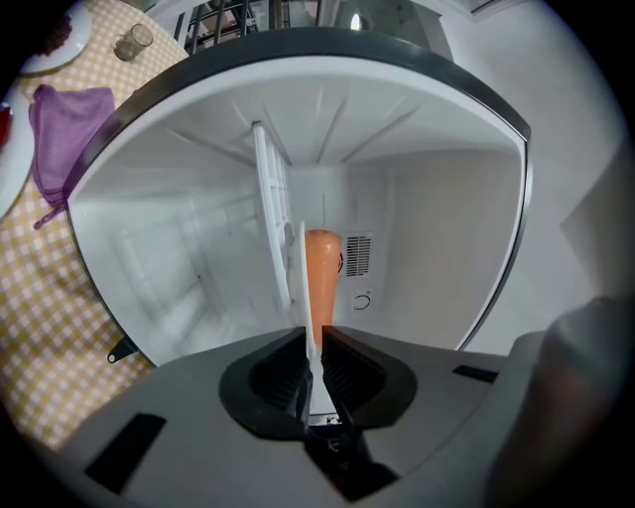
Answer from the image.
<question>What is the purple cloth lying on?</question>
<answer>The purple cloth is lying on a yellow and white checked tablecloth.</answer>
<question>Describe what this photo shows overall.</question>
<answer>A gripper is reaching into an open, white compartment that looks like the inside of a small fridge, with a long orange object between its dark jaws. A white rack or shelf stands inside, and there is a vent and a dial on the far wall. To the left is a yellow and white checked tablecloth with a purple cloth, white plates and a glass on it.</answer>
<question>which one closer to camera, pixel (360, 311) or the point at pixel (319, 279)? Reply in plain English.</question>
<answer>Of pixel (360, 311) and the point at pixel (319, 279), the camera is closer to the point at pixel (319, 279).</answer>
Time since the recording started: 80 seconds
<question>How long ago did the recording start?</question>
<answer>The recording started 80 seconds ago.</answer>
